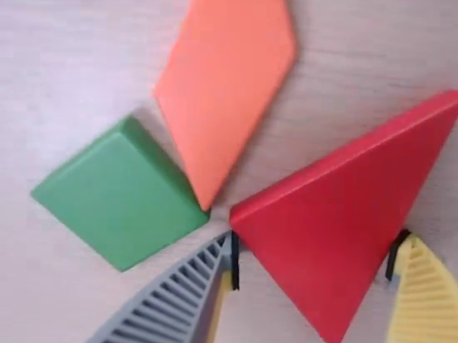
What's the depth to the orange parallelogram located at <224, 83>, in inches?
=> roughly 3.7 in
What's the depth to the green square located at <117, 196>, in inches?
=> roughly 4.0 in
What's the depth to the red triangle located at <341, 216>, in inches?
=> roughly 4.3 in
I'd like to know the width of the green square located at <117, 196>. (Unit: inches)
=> roughly 1.4 in
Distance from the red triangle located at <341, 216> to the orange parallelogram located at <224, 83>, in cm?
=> roughly 5.0 cm
